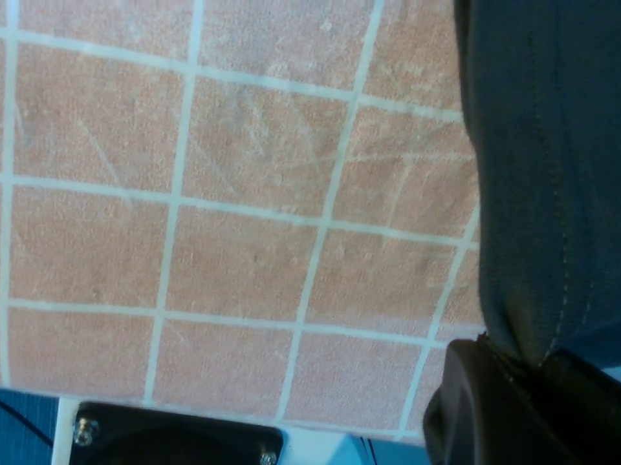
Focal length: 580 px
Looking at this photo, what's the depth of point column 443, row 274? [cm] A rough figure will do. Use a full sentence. From the lens, point column 443, row 274 is about 21 centimeters away.
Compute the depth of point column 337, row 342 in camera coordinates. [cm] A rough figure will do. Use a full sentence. The camera is separated from point column 337, row 342 by 21 centimeters.
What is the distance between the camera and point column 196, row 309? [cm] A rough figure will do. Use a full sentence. The distance from the camera to point column 196, row 309 comes out to 20 centimeters.
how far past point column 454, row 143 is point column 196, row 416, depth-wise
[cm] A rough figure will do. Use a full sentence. The distance from the camera to point column 196, row 416 exceeds that to point column 454, row 143 by 3 centimeters.
